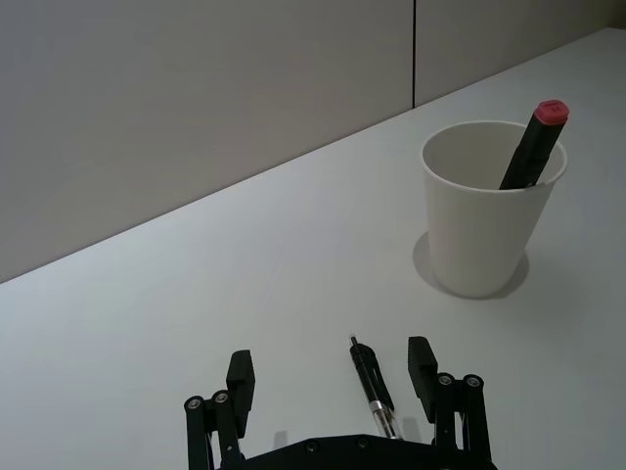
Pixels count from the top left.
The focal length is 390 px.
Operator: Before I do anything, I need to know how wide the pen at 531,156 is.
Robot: 0.016 meters
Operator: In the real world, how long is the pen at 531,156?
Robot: 0.052 meters
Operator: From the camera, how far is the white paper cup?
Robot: 0.242 meters
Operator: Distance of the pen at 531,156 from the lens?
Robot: 0.202 meters
